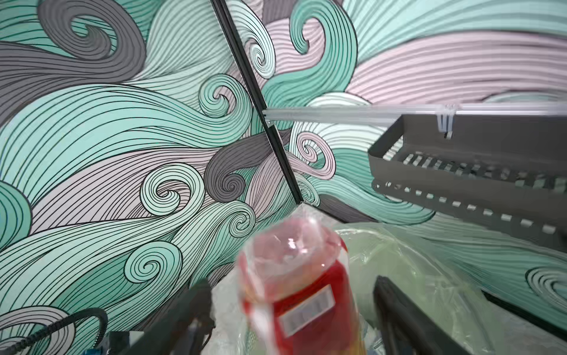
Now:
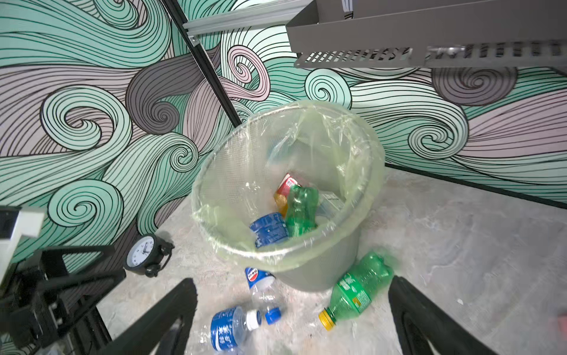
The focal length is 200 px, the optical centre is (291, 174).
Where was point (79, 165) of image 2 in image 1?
[157, 228]
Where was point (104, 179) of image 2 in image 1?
[173, 241]
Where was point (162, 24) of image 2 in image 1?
[245, 111]
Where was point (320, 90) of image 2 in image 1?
hidden
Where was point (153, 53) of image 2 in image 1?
[234, 134]
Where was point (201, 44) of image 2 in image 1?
[275, 125]
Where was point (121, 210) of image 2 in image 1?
[179, 270]
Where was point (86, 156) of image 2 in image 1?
[164, 220]
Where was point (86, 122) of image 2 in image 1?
[171, 192]
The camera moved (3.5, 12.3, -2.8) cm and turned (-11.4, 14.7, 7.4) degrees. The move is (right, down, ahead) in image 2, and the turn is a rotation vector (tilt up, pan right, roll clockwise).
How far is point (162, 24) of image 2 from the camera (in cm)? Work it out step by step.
Same point in image 1: (245, 111)
Lens distortion: small, but non-square pixels can throw off triangulation
Estimated depth ≈ 59.7 cm
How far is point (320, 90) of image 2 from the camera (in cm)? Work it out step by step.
Same point in image 1: hidden, so can't triangulate
Estimated depth ≈ 55.8 cm
